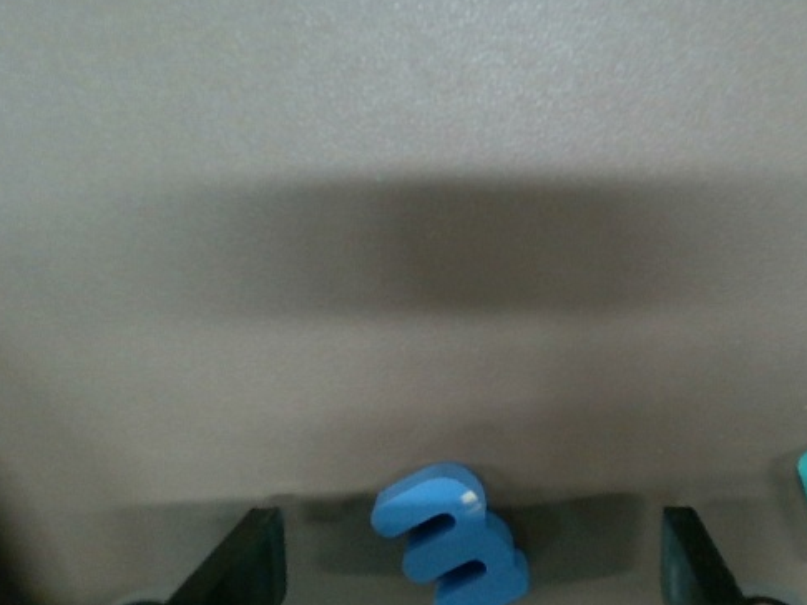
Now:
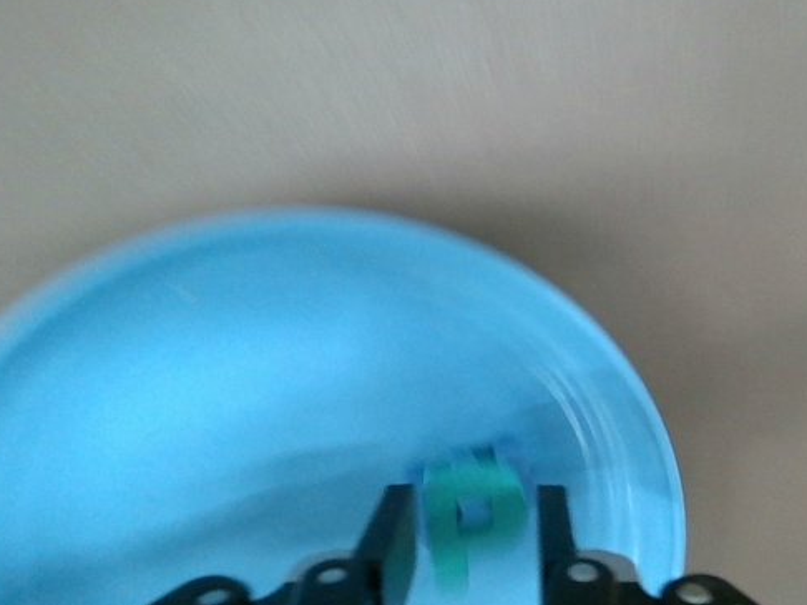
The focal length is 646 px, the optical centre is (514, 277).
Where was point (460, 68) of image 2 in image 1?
out of view
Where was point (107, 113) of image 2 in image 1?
out of view
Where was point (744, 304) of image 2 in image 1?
[190, 464]
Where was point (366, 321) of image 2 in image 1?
out of view
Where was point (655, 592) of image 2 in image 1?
on the gripper
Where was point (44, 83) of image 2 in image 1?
out of view
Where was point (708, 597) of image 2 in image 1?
on the gripper
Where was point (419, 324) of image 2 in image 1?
out of view
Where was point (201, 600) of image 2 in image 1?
on the gripper
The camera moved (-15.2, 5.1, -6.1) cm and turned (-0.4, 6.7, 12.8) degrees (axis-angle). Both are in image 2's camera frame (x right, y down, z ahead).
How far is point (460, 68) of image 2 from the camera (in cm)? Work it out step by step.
In image 1: out of view, so can't triangulate
Depth: about 17.2 cm
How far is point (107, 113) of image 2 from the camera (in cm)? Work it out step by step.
In image 1: out of view, so can't triangulate
Depth: about 15.9 cm
